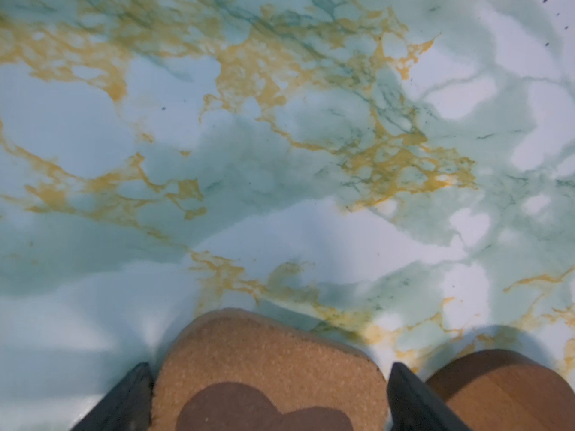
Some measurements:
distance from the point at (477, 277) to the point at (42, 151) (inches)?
~6.7 in

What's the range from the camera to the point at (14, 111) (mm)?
~76 mm

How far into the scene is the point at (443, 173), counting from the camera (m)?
~0.122 m

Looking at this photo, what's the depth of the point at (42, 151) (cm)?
~7.9 cm

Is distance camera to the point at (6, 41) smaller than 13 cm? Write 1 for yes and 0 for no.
1

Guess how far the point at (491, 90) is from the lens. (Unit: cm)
~12.4 cm

